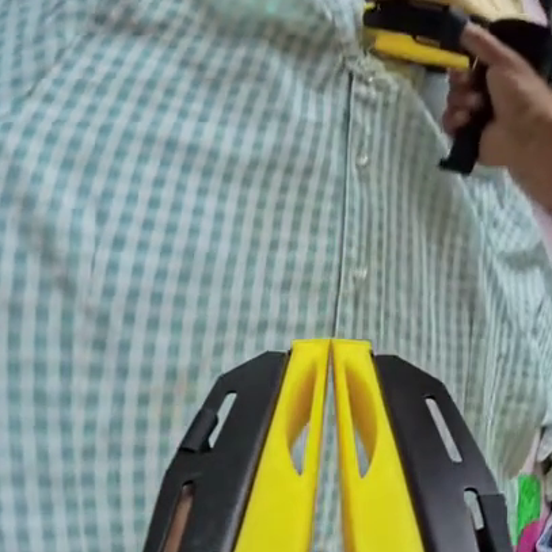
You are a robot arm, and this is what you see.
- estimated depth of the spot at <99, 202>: 21.7cm
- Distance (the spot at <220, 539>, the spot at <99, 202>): 20.6cm
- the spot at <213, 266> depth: 24.4cm
